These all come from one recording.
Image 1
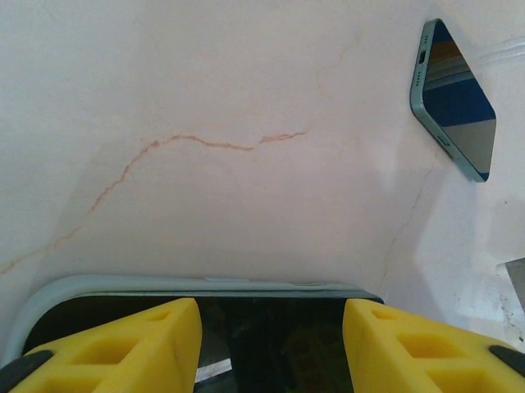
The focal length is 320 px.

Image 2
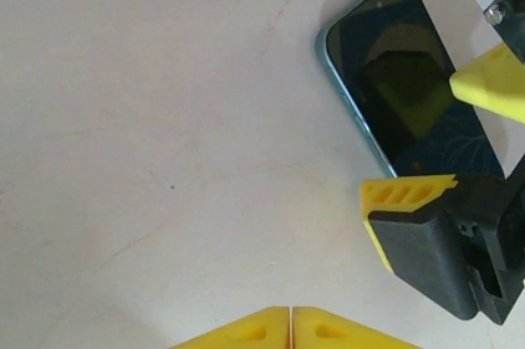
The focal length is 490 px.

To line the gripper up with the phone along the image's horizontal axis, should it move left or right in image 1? right
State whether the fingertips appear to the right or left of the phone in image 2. left
